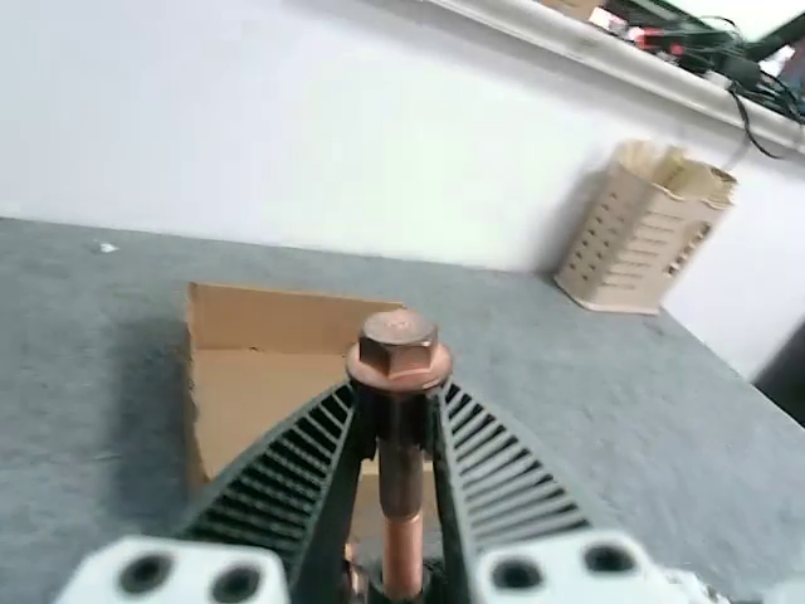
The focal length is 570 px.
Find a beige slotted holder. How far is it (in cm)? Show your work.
Location: (655, 210)
Edges: (610, 309), (683, 156)
Span in pixels = √((683 - 610)² + (309 - 156)²) = 170 px
Physical span ≈ 20.8 cm
Distance = focal length · physical span / span in pixels = 570 · 20.8 / 170 = 69.7 cm
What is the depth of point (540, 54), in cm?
54.2
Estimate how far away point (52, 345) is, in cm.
34.3
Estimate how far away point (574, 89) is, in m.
0.582
